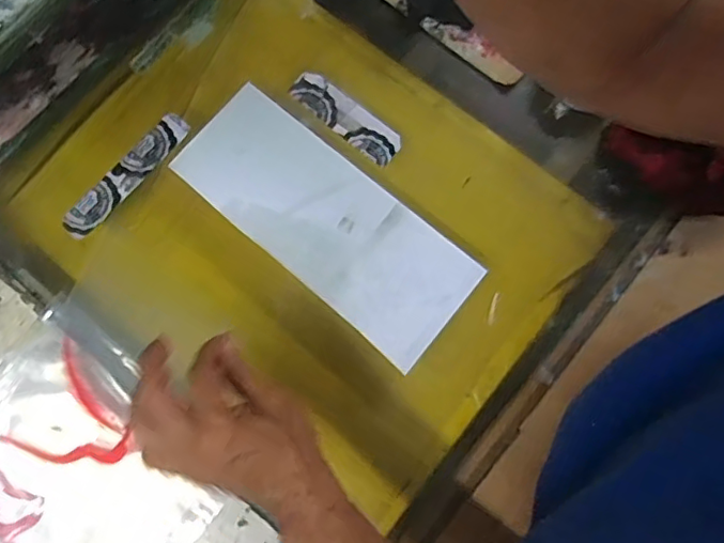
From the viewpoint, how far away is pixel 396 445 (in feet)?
1.927

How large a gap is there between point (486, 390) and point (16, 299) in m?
0.446

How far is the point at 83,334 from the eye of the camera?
539 millimetres

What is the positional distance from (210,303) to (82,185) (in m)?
0.173

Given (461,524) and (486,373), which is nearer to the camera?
(461,524)

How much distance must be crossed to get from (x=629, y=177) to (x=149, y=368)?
459 mm

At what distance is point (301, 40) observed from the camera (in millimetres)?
644

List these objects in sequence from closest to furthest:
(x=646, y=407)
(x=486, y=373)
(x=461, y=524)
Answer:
(x=646, y=407), (x=461, y=524), (x=486, y=373)

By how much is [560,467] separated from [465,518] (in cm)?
14.7

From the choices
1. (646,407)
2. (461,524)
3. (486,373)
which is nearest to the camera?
(646,407)

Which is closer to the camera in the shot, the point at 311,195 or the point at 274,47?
the point at 311,195

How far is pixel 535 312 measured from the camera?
0.620 m

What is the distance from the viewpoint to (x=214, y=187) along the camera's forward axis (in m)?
0.569

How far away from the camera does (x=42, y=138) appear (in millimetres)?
575

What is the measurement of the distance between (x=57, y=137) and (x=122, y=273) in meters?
0.151

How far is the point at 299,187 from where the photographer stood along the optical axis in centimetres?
57.6

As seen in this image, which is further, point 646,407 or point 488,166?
point 488,166

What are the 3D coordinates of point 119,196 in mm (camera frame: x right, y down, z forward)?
(-230, -72, 562)

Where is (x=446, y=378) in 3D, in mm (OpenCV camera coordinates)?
(80, 101, 602)

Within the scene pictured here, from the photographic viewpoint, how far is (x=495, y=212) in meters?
0.620

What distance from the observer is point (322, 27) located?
645mm

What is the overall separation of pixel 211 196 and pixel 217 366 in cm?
20.5

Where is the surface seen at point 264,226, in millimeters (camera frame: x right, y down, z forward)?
(-91, -43, 566)
